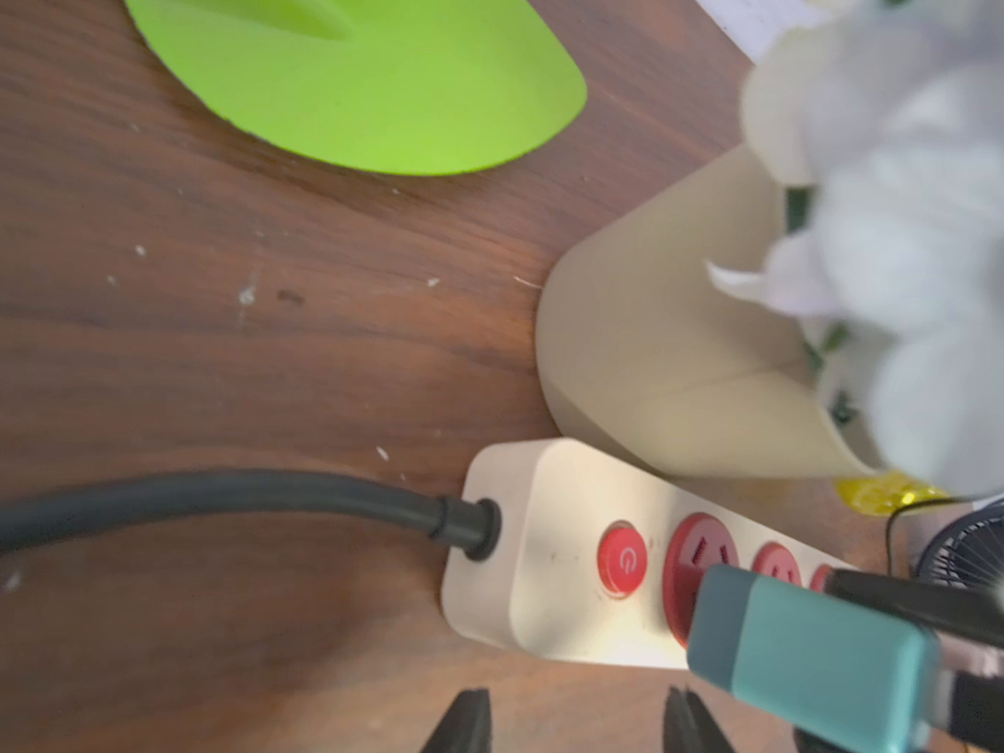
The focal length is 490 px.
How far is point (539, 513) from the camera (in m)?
0.107
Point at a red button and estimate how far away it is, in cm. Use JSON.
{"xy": [624, 546], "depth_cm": 12.0}
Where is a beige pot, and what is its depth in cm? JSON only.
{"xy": [677, 380], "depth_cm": 11.8}
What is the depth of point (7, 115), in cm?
8.7
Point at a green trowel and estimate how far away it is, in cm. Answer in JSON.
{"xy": [381, 59], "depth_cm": 12.4}
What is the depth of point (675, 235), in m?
0.112
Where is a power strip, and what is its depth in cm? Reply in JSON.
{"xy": [584, 586], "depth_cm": 11.3}
